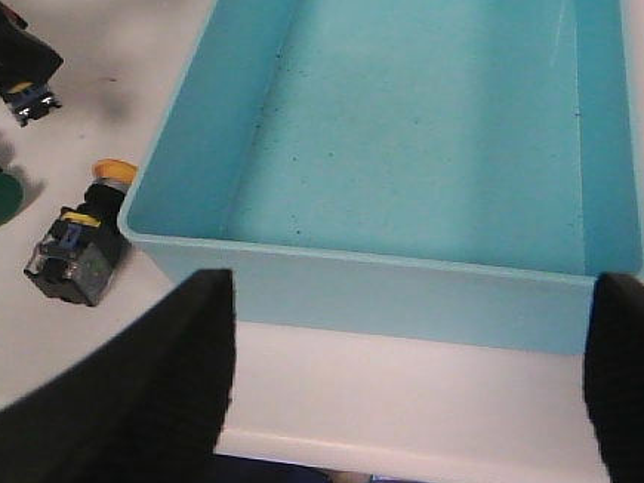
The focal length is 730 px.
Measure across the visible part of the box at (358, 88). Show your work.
True size ≈ 23.5 cm
Edges: (185, 71), (628, 116)
Apparent size = √((628 - 185)² + (116 - 71)²) = 445 px
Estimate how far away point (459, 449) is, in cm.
37.0
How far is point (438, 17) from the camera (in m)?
0.556
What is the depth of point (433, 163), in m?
0.470
